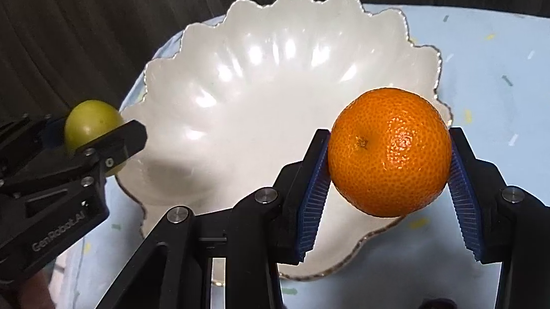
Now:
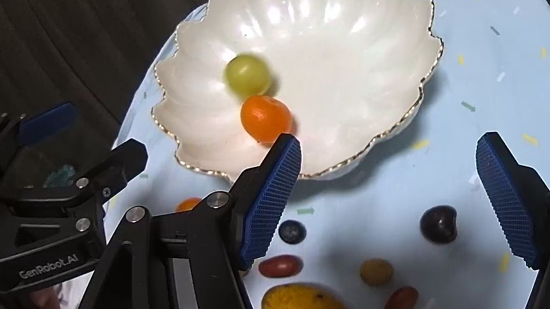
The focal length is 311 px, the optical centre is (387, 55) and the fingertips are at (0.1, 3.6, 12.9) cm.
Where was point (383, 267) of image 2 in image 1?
out of view
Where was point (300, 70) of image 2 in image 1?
[284, 123]
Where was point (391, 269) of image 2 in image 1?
out of view
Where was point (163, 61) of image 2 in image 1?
[130, 106]
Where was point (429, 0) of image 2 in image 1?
[435, 53]
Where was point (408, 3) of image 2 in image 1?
[409, 54]
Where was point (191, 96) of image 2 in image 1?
[163, 146]
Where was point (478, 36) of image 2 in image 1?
[488, 87]
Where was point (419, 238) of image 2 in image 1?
out of view
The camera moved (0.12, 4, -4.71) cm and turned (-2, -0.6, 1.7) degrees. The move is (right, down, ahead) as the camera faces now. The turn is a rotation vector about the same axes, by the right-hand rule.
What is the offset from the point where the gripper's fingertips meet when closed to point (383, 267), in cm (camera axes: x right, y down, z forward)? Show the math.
In image 1: out of view, so can't triangulate
Depth by eye ~ 17.6 cm
Right of the camera ~ -0.3 cm
Down from the camera ~ 14.4 cm
Offset = (right, down, depth) - fingertips = (-0.3, 14.4, 17.6) - (0.1, 3.6, 12.9) = (-0.4, 10.8, 4.7) cm
If I closed now, would that point be between the fingertips? no
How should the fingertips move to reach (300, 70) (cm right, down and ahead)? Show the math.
In image 1: (284, 123)
Lens distortion: too large to triangulate
Depth by eye ~ 32.5 cm
Right of the camera ~ -9.4 cm
Down from the camera ~ 1.6 cm
Offset = (right, down, depth) - fingertips = (-9.4, 1.6, 32.5) - (0.1, 3.6, 12.9) = (-9.5, -2.0, 19.6) cm
If I closed now, would that point be between the fingertips? no
